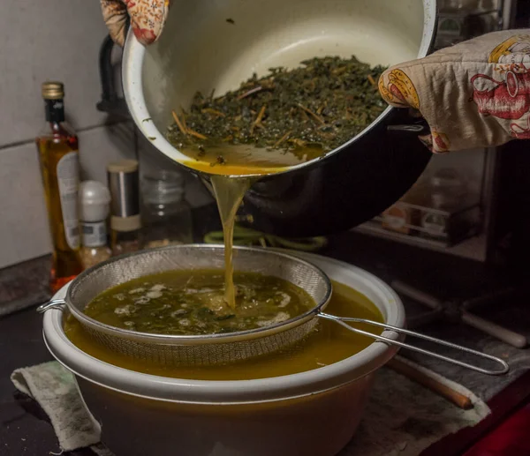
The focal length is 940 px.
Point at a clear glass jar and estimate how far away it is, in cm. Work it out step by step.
Position in the image: (165, 210)
Edge pixels: (161, 169), (170, 244)
Size in pixels = sqrt((170 - 161)^2 + (244 - 169)^2) = 76 px
Actual size: about 10.6 cm
Depth = focal length * actual size / size in pixels = 940 * 10.6 / 76 = 131.1 cm
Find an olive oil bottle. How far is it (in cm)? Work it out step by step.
Position in the image: (61, 186)
Edge pixels: (54, 82), (66, 281)
Size in pixels = sqrt((66 - 54)^2 + (281 - 82)^2) = 199 px
Actual size: about 25.2 cm
Depth = focal length * actual size / size in pixels = 940 * 25.2 / 199 = 119.0 cm
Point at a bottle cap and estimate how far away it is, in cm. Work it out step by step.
Position in the image: (94, 201)
Edge pixels: (93, 181), (94, 220)
Size in pixels = sqrt((94 - 93)^2 + (220 - 181)^2) = 39 px
Actual size: about 5.1 cm
Depth = focal length * actual size / size in pixels = 940 * 5.1 / 39 = 122.9 cm
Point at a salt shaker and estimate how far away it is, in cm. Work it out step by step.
Position in the image: (94, 222)
Edge pixels: (94, 181), (94, 265)
Size in pixels = 265 - 181 = 84 px
Actual size: about 10.8 cm
Depth = focal length * actual size / size in pixels = 940 * 10.8 / 84 = 120.9 cm
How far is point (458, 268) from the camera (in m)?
1.194
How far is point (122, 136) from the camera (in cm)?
131.8
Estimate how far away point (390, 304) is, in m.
0.943
